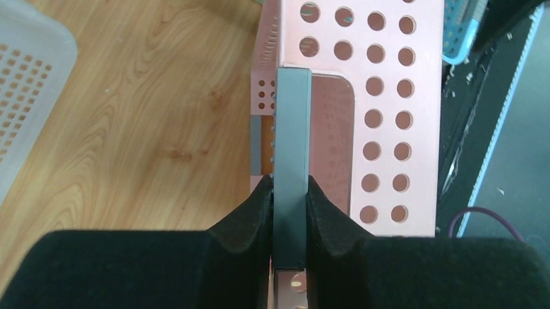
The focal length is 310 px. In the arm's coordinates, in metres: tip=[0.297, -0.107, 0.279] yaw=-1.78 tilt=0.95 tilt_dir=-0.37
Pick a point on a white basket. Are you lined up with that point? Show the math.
White basket: at (30, 42)
Going straight down, the gripper lands at: (248, 167)
Gap right in the picture ≈ -0.232 m
Gap up in the picture ≈ 0.127 m
Picture right, in the arm's axes = (cos(yaw), sin(yaw)) = (cos(-1.78), sin(-1.78)) = (-0.208, -0.978)
Picture up, in the arm's axes = (-sin(yaw), cos(yaw)) = (0.978, -0.208)
Move = gap right · picture right + gap up · picture up = -0.232 · (-0.208, -0.978) + 0.127 · (0.978, -0.208) = (0.172, 0.200) m
Goal = tip + move = (0.297, -0.107) + (0.172, 0.200) = (0.469, 0.093) m
Length of the move = √(0.172² + 0.200²) = 0.264 m
Lined up (within 0.02 m)? 0.264 ≥ 0.02, so no
